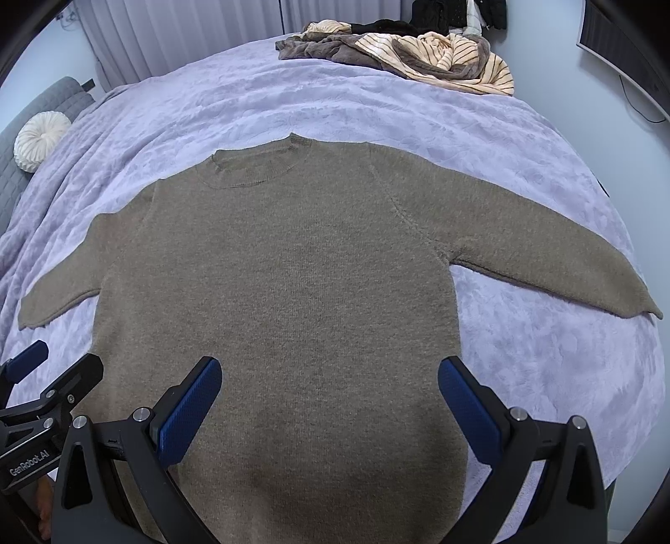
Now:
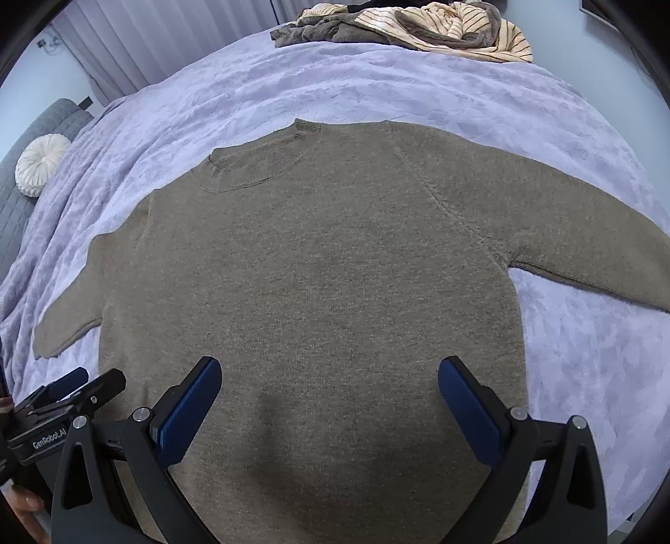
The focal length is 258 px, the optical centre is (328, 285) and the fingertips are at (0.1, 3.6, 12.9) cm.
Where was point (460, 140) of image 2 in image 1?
[425, 163]
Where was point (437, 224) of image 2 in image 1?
[395, 227]
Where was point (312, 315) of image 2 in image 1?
[292, 288]
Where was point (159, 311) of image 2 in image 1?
[161, 282]
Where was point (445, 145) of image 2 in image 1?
[412, 166]
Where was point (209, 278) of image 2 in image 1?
[208, 257]
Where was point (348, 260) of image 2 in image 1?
[323, 249]
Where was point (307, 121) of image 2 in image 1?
[300, 136]
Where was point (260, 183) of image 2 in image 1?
[256, 185]
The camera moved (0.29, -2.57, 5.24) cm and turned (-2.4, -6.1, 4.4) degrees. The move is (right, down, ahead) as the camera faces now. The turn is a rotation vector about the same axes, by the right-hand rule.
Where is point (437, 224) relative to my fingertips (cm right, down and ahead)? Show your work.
Same point in image 1: (395, 227)
Lens distortion: too large to triangulate
Depth ≈ 18.2 cm
Right of the camera ≈ 8.4 cm
Down from the camera ≈ -4.8 cm
Offset = (right, down, depth) - fingertips = (8.4, -4.8, 18.2) - (0.1, 3.6, 12.9) = (8.3, -8.4, 5.3) cm
Between the fingers? no
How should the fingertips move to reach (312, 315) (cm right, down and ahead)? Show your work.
Same point in image 1: (292, 288)
Lens distortion: small
Without the rotation = (292, 288) rotated by (2.4, 6.1, -4.4) degrees = (320, 279)
Disparity in y = 279 - 315 = -36 px
Pixels from centre = 279 - 285 = -6 px
Depth = (focal length * move down - pixels from centre * move ahead) / disparity = (258 * (-2.57) - (-6) * 5.24) / (-36) = (-663.06 - (-31.44)) / (-36) = -631.62 / (-36) = 17.5 cm
Right of the camera = (x - centre x) * depth / focal length = (312 - 328) * 17.5 / 258 = -1.1 cm
Down from the camera = (y - centre y) * depth / focal length = (315 - 285) * 17.5 / 258 = 2.0 cm
Offset = (right, down, depth) - fingertips = (-1.1, 2.0, 17.5) - (0.1, 3.6, 12.9) = (-1.2, -1.6, 4.6) cm
Between the fingers? no
